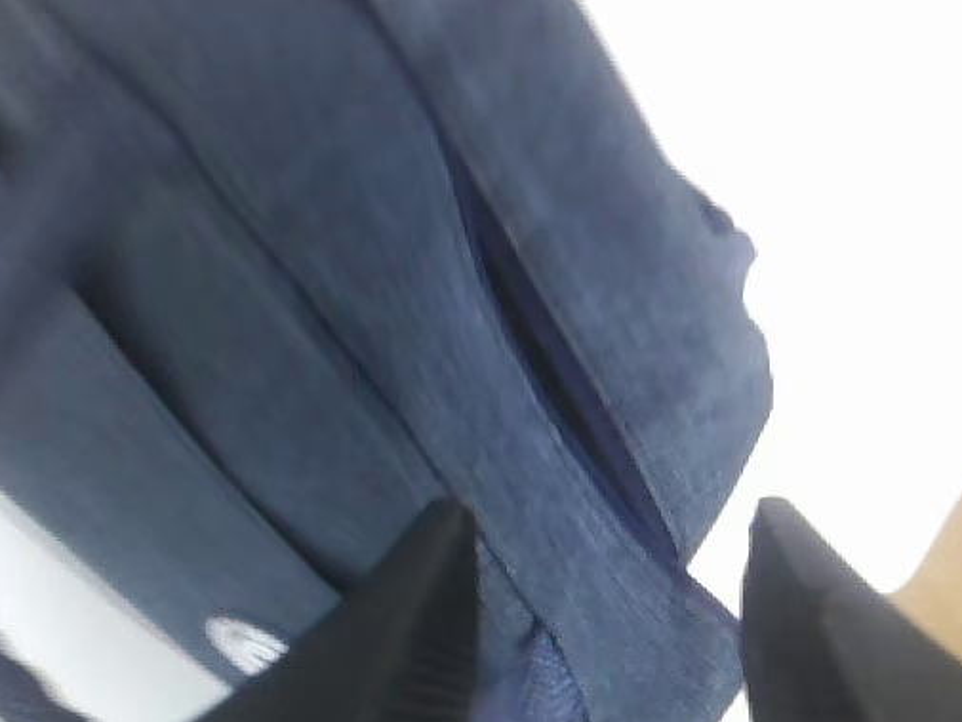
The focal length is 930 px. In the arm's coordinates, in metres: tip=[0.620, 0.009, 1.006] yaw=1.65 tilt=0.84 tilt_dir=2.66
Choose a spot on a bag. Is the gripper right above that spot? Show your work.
Bag: at (461, 273)
Going straight down, the gripper lands at: (231, 599)
Offset right in the image ≈ 0.001 m
Offset up in the image ≈ 0.059 m
Image right, in the arm's axes = (cos(yaw), sin(yaw)) = (cos(1.65), sin(1.65)) = (-0.079, 0.997)
Image up, in the arm's axes = (-sin(yaw), cos(yaw)) = (-0.997, -0.079)
Move = offset right * image right + offset up * image up = 0.001 * (-0.079, 0.997) + 0.059 * (-0.997, -0.079) = (-0.059, -0.004) m
Goal = tip + move = (0.620, 0.009) + (-0.059, -0.004) = (0.561, 0.005) m
Distance to move = sqrt((-0.059)^2 + (-0.004)^2) = 0.059 m
Lined up (within 0.02 m)? 0.059 >= 0.02, so no
